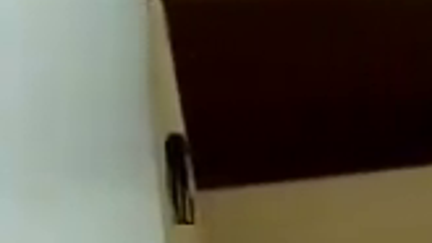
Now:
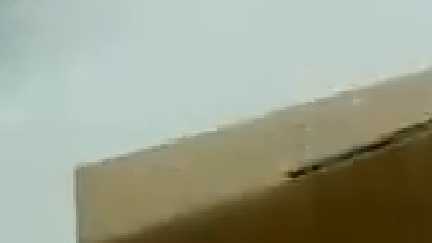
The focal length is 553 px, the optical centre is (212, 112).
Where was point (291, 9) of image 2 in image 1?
out of view
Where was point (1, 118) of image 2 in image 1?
out of view
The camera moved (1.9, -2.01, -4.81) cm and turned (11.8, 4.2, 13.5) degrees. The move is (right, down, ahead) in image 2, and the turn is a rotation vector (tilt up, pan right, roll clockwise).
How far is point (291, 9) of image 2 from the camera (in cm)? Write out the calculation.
Same point in image 1: out of view, so can't triangulate
Estimated depth ≈ 53.9 cm
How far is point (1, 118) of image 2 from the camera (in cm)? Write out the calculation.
Same point in image 1: out of view, so can't triangulate
Estimated depth ≈ 42.8 cm
